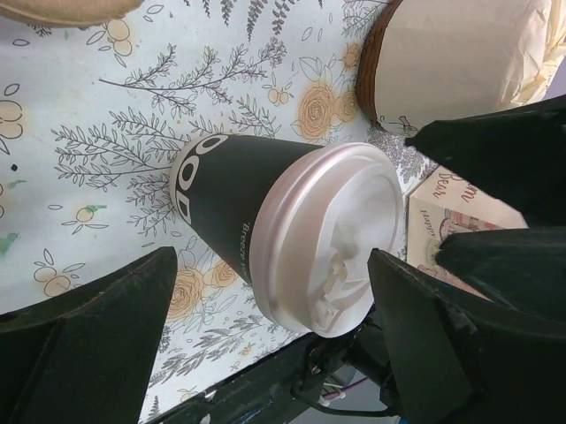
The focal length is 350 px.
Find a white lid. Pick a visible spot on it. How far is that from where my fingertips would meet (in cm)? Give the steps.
Where the fingertips would meet: at (272, 257), depth ≈ 14.9 cm
White lid: at (332, 208), depth ≈ 12.6 cm
Forward = object depth − fingertip depth = 12.6 − 14.9 = -2.3 cm
Right of the fingertips ≈ 2.2 cm
Down from the fingertips ≈ -2.1 cm
Straight-line distance = √(forward² + right² + down²) = √((-2.3)² + 2.2² + (-2.1)²) = 3.8 cm
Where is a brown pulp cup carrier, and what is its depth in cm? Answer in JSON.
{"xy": [49, 18], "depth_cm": 9.5}
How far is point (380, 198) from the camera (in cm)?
15.5
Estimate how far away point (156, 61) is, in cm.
17.9
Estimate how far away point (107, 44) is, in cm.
16.2
